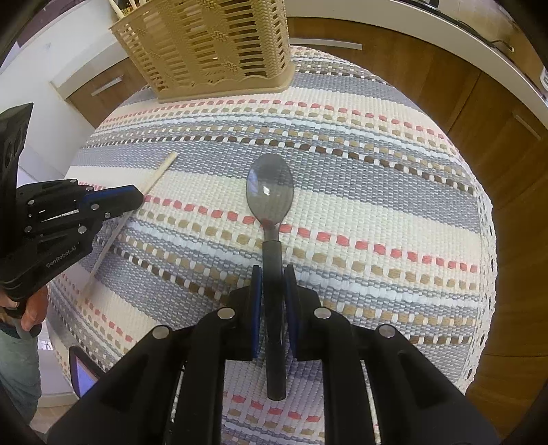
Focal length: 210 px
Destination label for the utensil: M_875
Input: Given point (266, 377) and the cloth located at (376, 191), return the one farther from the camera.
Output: the cloth located at (376, 191)
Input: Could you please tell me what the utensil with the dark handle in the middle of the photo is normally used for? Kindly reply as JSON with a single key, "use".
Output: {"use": "scooping, stirring or eating food"}
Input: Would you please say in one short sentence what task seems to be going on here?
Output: It looks like a gripper is being lined up to pick up a spoon.
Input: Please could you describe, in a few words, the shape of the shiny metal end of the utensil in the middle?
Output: A rounded oval.
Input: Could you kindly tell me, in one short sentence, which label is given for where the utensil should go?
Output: The utensil should go to M_875.
